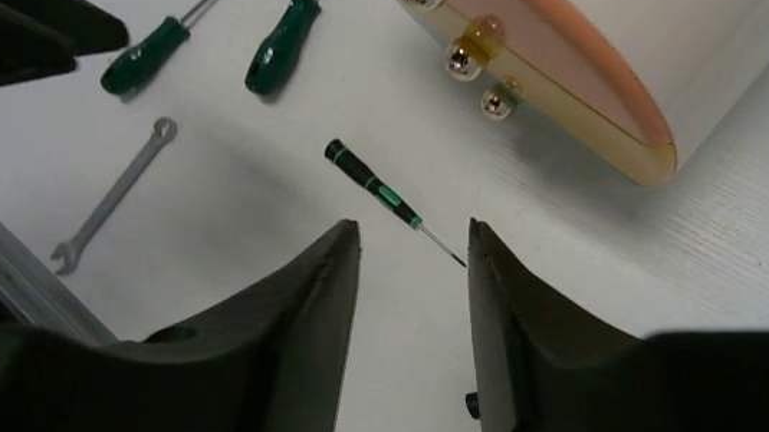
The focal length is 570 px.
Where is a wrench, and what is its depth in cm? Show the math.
Position in the image: (68, 251)
Edges: (63, 260), (169, 119)
Size in the image = sqrt((169 - 63)**2 + (260 - 119)**2) = 176 px
True size ~ 17.4 cm
Distance = focal length * true size / size in the image = 570 * 17.4 / 176 = 56.4 cm
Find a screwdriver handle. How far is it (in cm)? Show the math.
Position in the image: (275, 60)
Edges: (267, 36), (299, 52)
Size in the image = sqrt((299 - 267)**2 + (52 - 36)**2) = 36 px
True size ~ 3.0 cm
Distance = focal length * true size / size in the image = 570 * 3.0 / 36 = 47.5 cm
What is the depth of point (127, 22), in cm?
58.6
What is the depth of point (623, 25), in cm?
17.7
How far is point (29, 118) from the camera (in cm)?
60.8
